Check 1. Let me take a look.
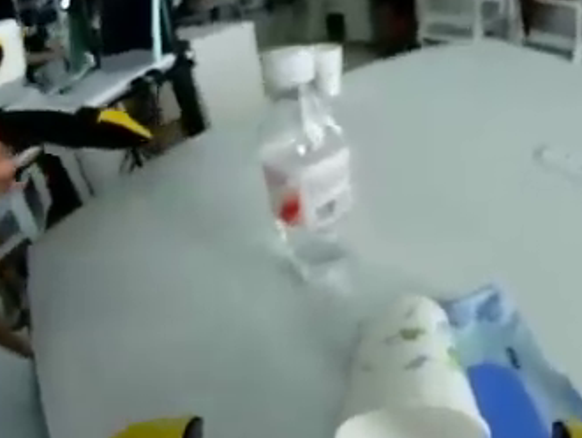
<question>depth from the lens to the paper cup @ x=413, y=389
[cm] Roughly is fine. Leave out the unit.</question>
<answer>13</answer>
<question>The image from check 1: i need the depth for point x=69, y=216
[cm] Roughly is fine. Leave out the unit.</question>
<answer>52</answer>
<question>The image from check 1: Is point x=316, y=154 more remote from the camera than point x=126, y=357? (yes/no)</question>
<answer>No</answer>
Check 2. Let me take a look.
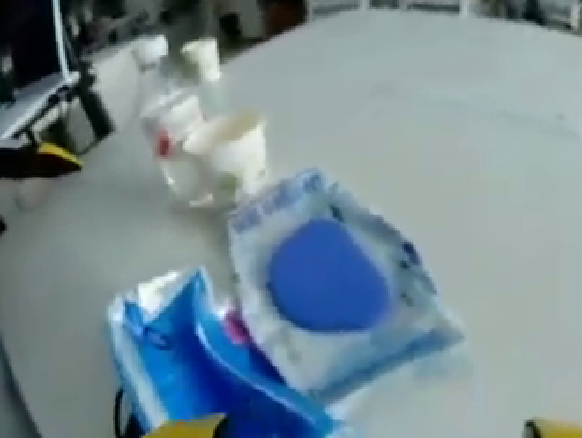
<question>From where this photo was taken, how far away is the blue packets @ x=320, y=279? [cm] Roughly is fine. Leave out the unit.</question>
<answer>26</answer>
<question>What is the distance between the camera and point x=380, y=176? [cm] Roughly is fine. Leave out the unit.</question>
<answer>36</answer>
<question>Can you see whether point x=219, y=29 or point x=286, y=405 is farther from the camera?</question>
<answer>point x=219, y=29</answer>
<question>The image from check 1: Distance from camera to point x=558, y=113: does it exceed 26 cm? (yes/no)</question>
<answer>Yes</answer>
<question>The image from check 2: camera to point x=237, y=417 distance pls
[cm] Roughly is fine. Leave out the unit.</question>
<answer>16</answer>
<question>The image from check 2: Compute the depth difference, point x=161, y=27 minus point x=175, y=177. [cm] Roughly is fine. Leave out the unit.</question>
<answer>401</answer>
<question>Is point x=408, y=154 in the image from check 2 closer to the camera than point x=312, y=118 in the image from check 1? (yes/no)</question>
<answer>No</answer>
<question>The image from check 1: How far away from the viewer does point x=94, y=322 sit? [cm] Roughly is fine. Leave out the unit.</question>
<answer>33</answer>
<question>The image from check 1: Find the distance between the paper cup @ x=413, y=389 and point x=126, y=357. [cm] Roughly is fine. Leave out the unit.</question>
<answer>25</answer>
